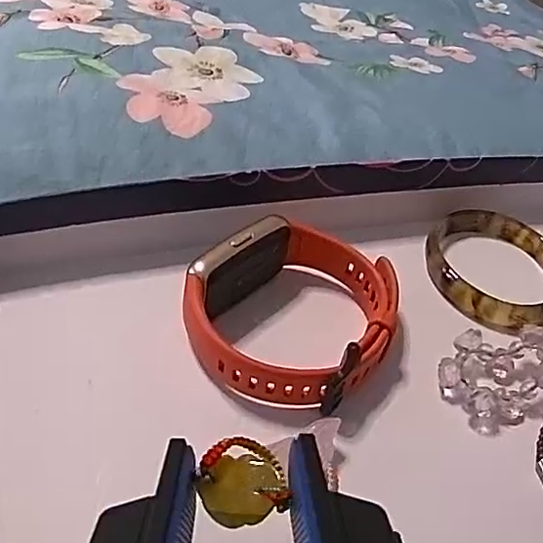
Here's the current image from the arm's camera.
(1) What's the grasp width for the orange smartwatch (centimeters)? Use a full sentence.
Solution: From the image, the width of the orange smartwatch is estimated at 6.4cm.
(2) Which one is deeper in the image, the blue floral duvet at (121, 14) or the orange smartwatch? Use a full sentence.
Solution: From the camera's viewpoint, the farther of the orange smartwatch and the blue floral duvet is the blue floral duvet.
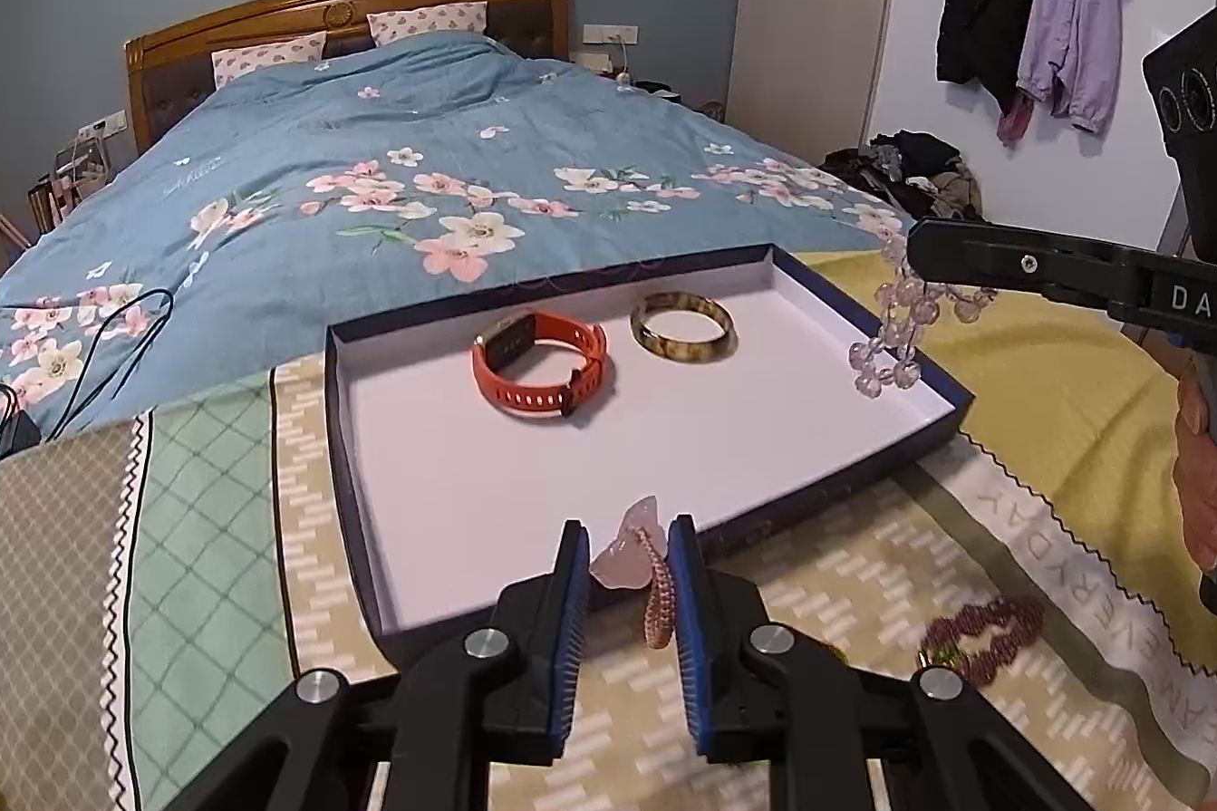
(3) What's the grasp width for the orange watch (centimeters)? Use a full sentence.
Solution: From the image, the width of the orange watch is estimated at 6.6cm.
(4) Which one is deeper in the image, the orange watch or the cloth at (989, 3)? Use a full sentence.
Solution: From the camera's viewpoint, the farther of the cloth at (989, 3) and the orange watch is the cloth.
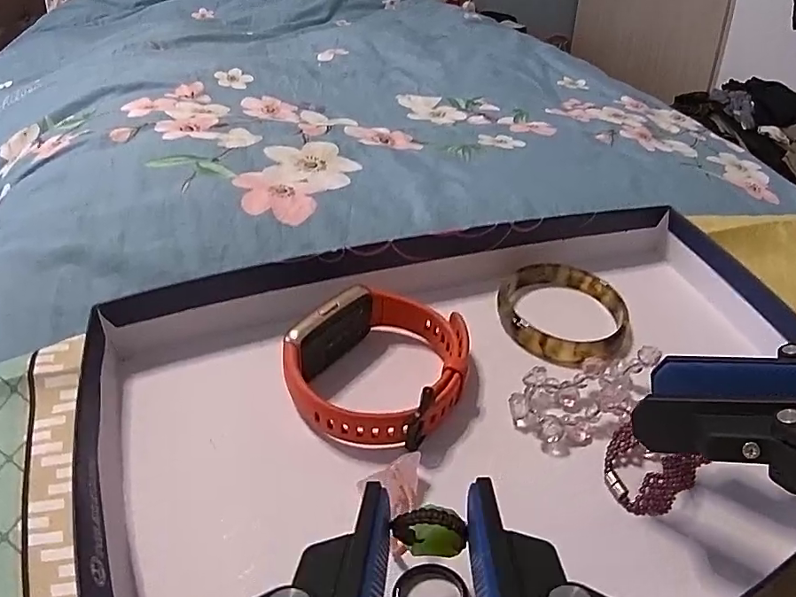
(5) Which one is deeper in the image, the orange watch or the shallow white tray? Use a full sentence.
Solution: From the camera's viewpoint, the farther of the shallow white tray and the orange watch is the orange watch.
